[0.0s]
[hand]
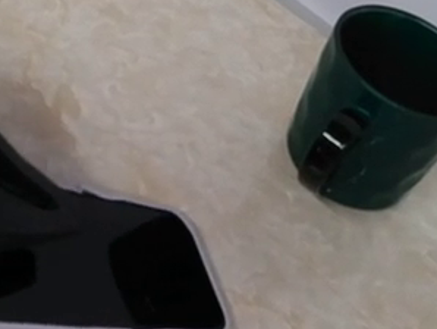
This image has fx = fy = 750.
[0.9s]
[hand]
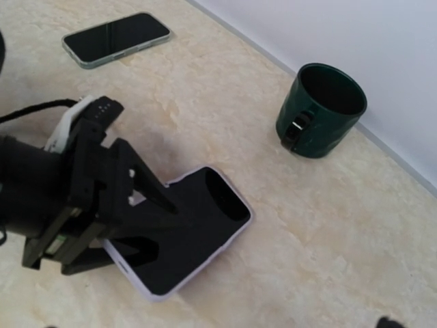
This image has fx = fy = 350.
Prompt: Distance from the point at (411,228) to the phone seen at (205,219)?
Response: 27 cm.

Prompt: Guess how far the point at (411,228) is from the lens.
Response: 40 cm.

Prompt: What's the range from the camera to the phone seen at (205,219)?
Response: 33 cm.

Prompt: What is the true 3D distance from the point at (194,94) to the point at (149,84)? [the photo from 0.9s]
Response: 6 cm.

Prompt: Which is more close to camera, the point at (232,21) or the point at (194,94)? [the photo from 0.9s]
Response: The point at (194,94).

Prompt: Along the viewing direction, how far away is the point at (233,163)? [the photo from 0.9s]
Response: 39 cm.

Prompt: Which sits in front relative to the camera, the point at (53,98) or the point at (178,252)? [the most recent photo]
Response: The point at (178,252).

